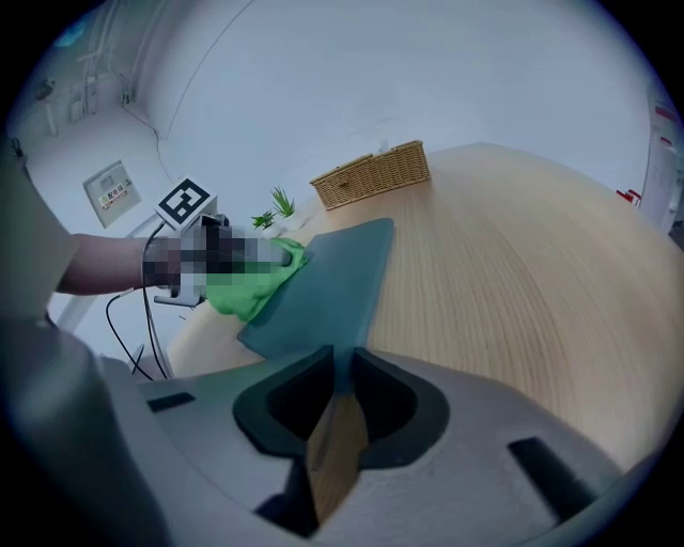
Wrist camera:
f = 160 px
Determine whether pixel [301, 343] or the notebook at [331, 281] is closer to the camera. Pixel [301, 343]
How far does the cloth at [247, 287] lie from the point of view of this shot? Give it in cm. Around 18.6 cm
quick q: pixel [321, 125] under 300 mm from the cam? No
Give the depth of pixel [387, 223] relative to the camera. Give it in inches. Around 8.6 in
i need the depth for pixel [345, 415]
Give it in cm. Around 8.4 cm
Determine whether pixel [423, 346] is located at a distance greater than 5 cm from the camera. Yes
